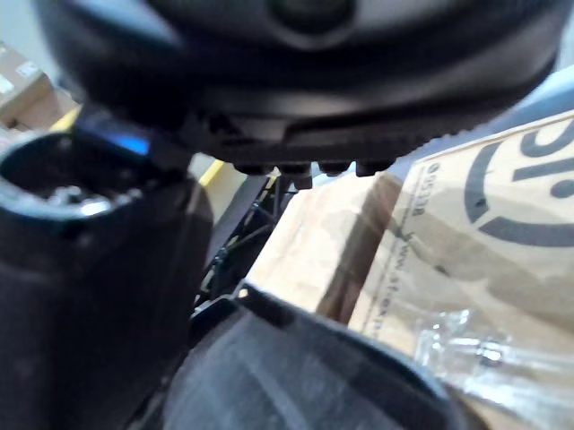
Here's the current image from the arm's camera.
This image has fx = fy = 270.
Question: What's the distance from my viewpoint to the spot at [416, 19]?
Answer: ~3.9 centimetres

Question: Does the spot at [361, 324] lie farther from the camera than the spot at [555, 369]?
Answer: yes

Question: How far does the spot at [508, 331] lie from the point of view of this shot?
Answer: ~11.0 centimetres

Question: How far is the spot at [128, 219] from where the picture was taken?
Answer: ~4.5 centimetres

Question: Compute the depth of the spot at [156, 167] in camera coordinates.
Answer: ~5.0 centimetres

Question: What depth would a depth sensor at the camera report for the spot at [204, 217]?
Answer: ~6.3 centimetres

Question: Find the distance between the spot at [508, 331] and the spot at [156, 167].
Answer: ~13.9 centimetres

